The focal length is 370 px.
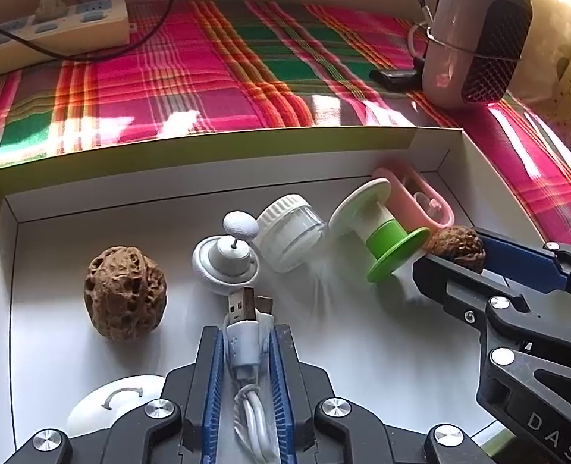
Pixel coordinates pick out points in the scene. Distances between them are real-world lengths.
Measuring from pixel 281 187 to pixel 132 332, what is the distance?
0.100 meters

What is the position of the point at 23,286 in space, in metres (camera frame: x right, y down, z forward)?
(-0.105, 0.022, 0.119)

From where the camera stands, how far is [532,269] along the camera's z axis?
0.139 m

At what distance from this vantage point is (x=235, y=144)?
149 mm

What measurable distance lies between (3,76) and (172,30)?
0.157 m

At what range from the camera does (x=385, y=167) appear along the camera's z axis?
190 mm

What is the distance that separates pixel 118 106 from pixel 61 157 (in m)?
0.095

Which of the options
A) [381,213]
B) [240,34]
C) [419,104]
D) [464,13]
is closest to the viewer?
[381,213]

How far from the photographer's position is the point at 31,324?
111 mm

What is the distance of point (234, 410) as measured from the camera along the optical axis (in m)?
0.113

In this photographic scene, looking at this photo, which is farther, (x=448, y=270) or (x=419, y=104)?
(x=419, y=104)

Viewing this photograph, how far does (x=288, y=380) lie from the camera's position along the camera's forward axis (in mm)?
87

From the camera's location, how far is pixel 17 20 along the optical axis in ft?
0.760

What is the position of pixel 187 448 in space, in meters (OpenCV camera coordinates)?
(-0.019, 0.045, 0.065)

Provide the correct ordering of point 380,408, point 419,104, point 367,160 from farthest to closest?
point 419,104, point 367,160, point 380,408

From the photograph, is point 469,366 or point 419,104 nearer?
point 469,366

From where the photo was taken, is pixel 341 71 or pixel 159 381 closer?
pixel 159 381

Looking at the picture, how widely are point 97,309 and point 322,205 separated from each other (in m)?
0.114

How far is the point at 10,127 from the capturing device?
0.176m

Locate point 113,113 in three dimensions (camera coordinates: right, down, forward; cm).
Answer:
(-10.1, -7.2, 19.4)

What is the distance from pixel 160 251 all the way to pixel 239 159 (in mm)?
52

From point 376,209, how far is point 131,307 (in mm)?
101

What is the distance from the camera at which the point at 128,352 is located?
11.7 cm
